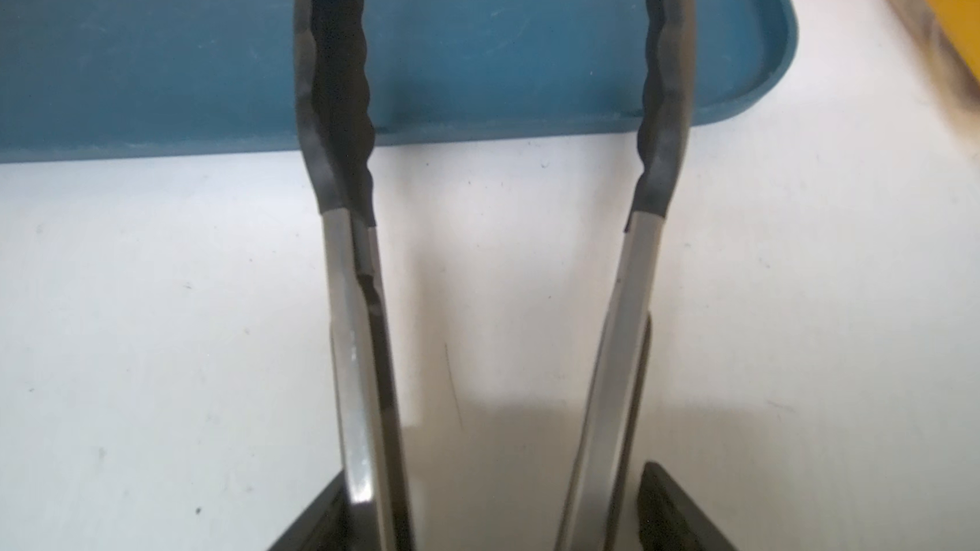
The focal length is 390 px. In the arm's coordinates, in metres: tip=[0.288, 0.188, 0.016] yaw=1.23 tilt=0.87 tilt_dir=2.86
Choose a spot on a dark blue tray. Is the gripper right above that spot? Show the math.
Dark blue tray: at (111, 40)
Going straight down, the gripper lands at: (499, 486)
Offset right in the picture ≈ -0.162 m
Offset up in the picture ≈ 0.153 m
Picture right, in the arm's axes = (cos(yaw), sin(yaw)) = (cos(1.23), sin(1.23)) = (0.334, 0.942)
Picture up, in the arm's axes = (-sin(yaw), cos(yaw)) = (-0.942, 0.334)
Move = offset right × picture right + offset up × picture up = -0.162 × (0.334, 0.942) + 0.153 × (-0.942, 0.334) = (-0.198, -0.102) m
Target = tip + move = (0.288, 0.188) + (-0.198, -0.102) = (0.090, 0.086) m
Length of the move = √((-0.198)² + (-0.102)²) = 0.223 m
Lined up (within 0.02 m)? 0.223 ≥ 0.02, so no
